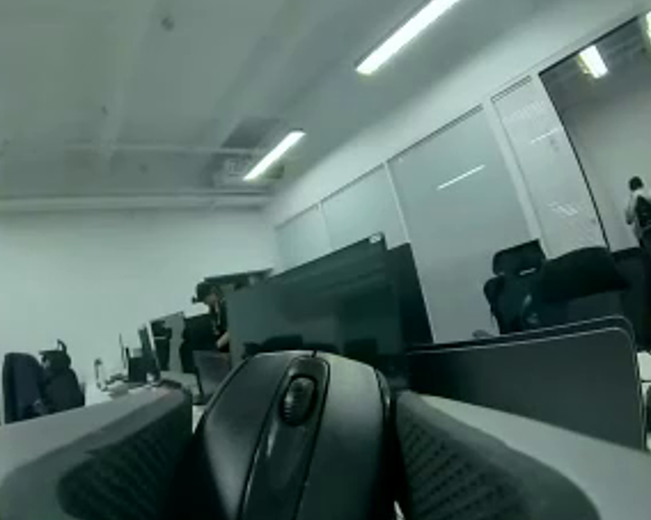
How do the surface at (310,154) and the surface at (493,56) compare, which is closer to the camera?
surface at (493,56)

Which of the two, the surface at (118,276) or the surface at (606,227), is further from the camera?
surface at (118,276)

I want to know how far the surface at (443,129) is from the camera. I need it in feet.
11.6

